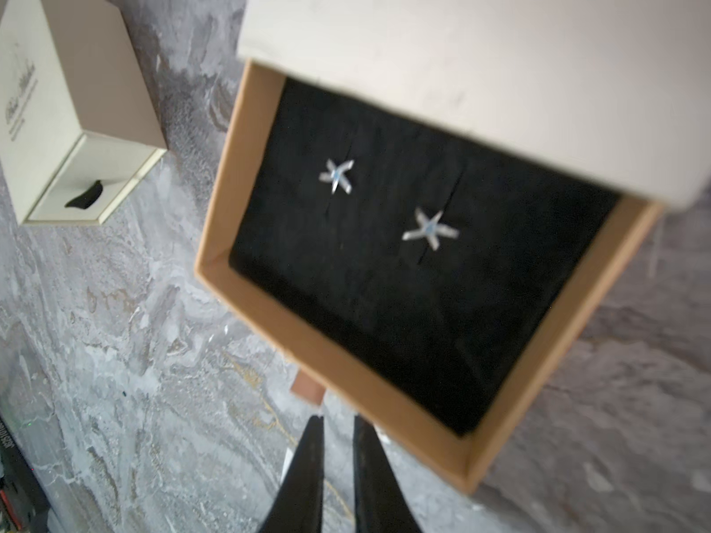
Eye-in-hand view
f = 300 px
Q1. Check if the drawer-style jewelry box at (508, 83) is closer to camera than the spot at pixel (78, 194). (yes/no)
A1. yes

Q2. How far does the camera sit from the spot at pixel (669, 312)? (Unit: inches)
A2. 2.9

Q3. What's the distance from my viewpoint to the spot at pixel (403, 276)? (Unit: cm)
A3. 9.8

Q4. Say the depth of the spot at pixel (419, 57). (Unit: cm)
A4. 6.5

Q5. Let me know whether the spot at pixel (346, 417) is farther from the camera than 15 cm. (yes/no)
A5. no

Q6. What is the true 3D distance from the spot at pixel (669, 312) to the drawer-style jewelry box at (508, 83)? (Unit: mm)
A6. 62

